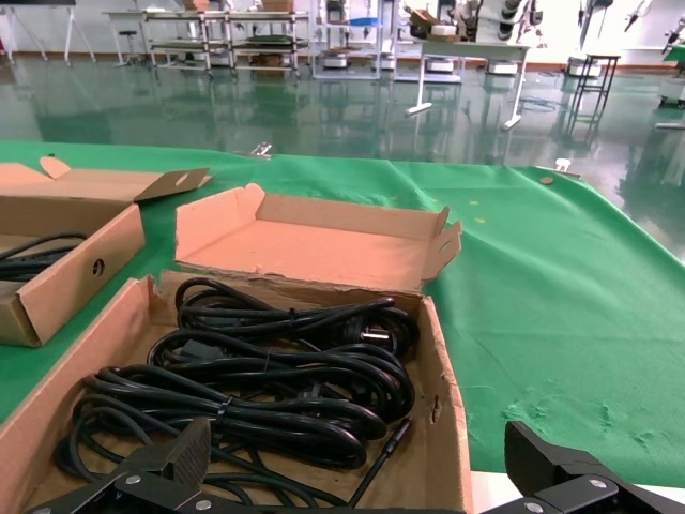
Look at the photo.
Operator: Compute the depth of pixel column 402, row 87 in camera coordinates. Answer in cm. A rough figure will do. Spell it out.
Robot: Four hundred seven centimetres
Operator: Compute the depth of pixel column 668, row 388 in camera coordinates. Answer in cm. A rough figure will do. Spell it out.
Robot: Thirty centimetres
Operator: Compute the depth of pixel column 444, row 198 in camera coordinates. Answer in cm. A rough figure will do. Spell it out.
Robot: Fifty-eight centimetres
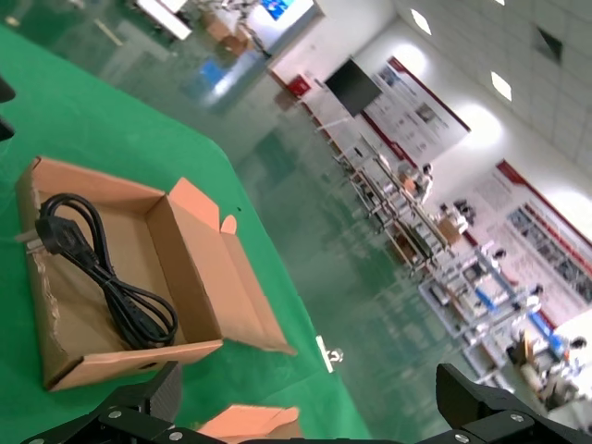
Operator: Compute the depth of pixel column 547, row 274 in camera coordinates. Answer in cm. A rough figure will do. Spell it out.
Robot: Four hundred fourteen centimetres
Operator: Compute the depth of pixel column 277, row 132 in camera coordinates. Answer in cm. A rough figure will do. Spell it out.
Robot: Four hundred fifty-eight centimetres
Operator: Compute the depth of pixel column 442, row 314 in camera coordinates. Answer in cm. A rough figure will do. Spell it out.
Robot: Four hundred thirty-seven centimetres
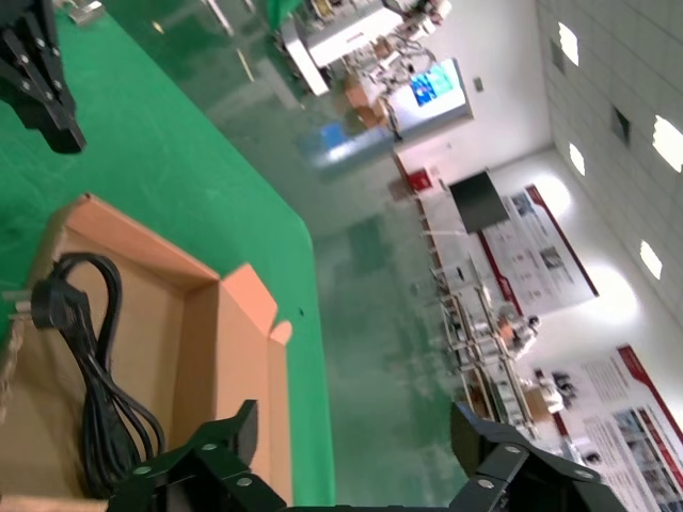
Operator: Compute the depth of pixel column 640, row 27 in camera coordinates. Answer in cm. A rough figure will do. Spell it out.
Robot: Three hundred ninety centimetres
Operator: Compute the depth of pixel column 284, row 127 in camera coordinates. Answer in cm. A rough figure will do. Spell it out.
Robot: Three hundred thirty-one centimetres
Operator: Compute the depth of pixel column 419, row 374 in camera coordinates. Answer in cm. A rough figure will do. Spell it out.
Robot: Three hundred seventy-eight centimetres
